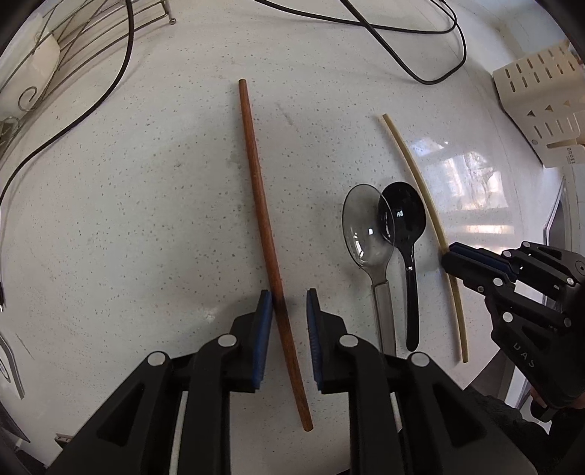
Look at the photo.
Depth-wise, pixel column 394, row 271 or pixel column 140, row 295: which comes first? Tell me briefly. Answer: Pixel column 140, row 295 sits closer.
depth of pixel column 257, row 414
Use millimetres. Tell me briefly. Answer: Somewhere near 130 mm.
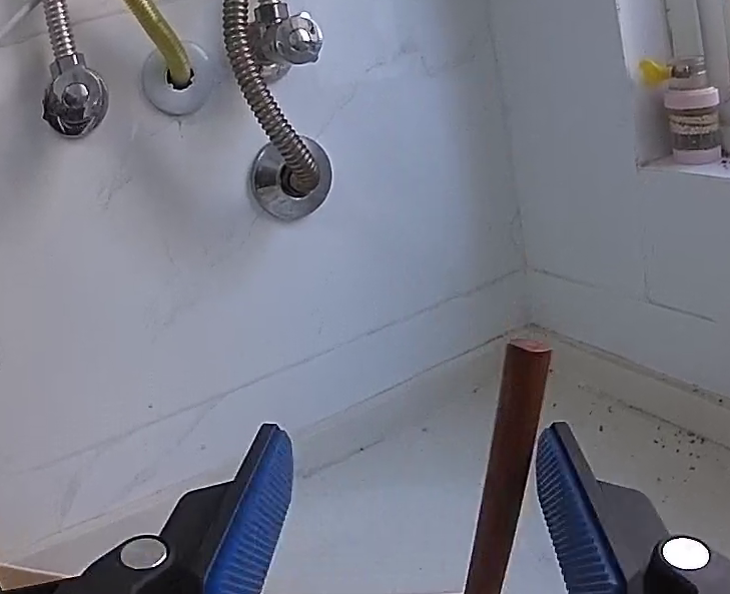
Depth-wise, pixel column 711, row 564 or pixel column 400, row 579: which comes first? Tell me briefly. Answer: Pixel column 711, row 564 sits closer.
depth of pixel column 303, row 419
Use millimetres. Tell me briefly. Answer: Somewhere near 524 mm.
